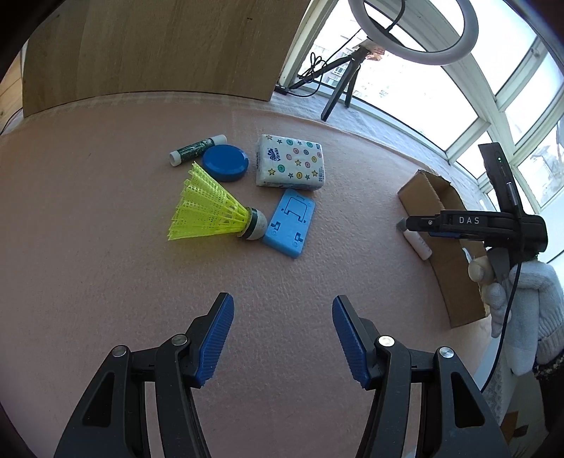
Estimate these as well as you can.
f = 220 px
Looking at the surface at (415, 90) and the surface at (274, 161), the one further back is the surface at (415, 90).
Between the surface at (232, 75) and the surface at (369, 289), the more distant from the lens is the surface at (232, 75).
Of the surface at (421, 194) and the surface at (185, 160), the one sitting further away is the surface at (421, 194).
The surface at (352, 199) sits 10.9 inches from the camera.
Straight-line distance, the surface at (352, 199) to the surface at (369, 289): 4.9 inches.
The segment joining the surface at (274, 161) and the surface at (232, 75) has a length of 9.0 inches.
